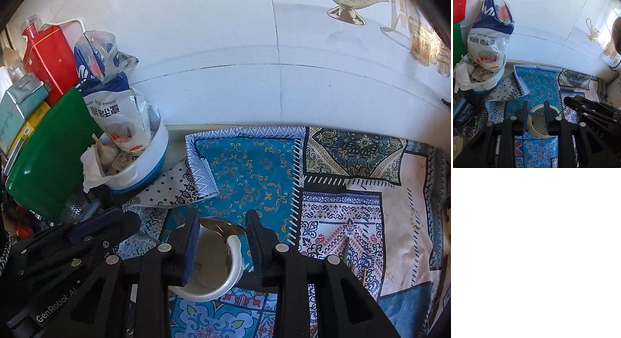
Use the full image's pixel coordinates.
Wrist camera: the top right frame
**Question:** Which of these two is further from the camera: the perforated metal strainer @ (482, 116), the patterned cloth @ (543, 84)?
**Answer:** The patterned cloth

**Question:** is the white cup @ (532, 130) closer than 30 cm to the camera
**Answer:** Yes

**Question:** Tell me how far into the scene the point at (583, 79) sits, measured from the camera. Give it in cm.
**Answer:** Approx. 43 cm

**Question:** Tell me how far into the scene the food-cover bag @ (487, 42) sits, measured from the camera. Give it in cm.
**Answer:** Approx. 15 cm

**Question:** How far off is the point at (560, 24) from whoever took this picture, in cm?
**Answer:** Approx. 21 cm

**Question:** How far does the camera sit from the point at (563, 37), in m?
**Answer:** Approx. 0.25 m

